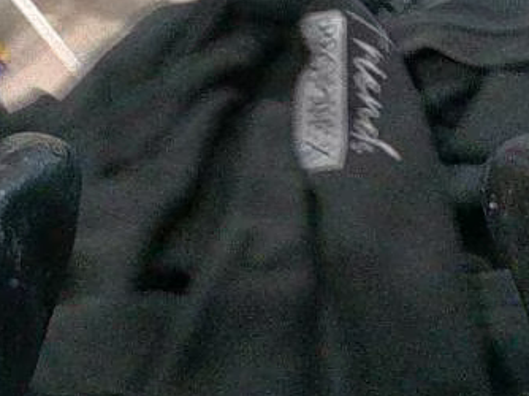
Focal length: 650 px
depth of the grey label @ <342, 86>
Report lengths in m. around 0.214 meters
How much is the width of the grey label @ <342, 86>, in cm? around 1.8 centimeters
